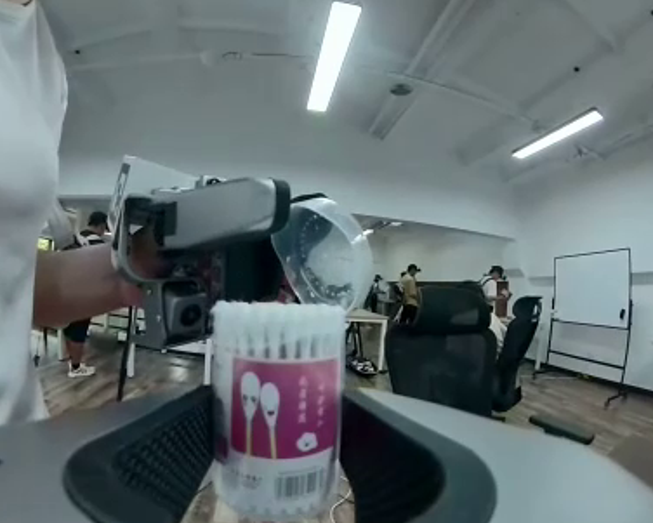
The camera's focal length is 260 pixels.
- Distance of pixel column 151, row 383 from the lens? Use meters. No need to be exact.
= 2.1
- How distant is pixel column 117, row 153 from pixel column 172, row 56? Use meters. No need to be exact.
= 2.1
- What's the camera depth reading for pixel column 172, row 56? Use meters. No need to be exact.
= 1.9
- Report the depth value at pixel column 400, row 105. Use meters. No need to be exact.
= 3.2
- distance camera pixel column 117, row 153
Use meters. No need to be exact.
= 3.1
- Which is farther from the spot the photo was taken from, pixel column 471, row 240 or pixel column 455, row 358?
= pixel column 471, row 240
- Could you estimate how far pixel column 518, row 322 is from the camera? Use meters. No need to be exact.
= 1.7
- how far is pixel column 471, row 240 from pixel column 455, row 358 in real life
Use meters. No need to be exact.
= 5.5
